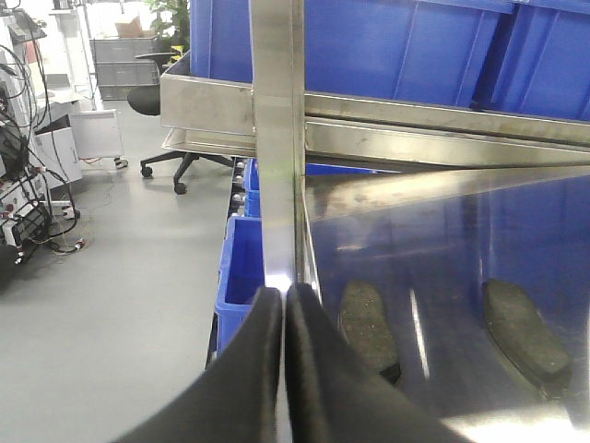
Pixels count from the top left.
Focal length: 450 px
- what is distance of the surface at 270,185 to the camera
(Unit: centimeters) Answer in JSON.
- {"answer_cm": 61.0}
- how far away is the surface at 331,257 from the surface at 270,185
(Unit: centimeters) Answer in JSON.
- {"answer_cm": 20.8}
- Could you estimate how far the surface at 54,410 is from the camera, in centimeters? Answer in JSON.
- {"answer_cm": 121.9}
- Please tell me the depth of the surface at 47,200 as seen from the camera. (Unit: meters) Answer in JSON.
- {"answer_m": 2.004}
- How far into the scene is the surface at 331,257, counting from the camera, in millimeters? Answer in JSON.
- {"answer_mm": 426}
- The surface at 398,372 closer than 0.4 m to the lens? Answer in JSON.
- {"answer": true}
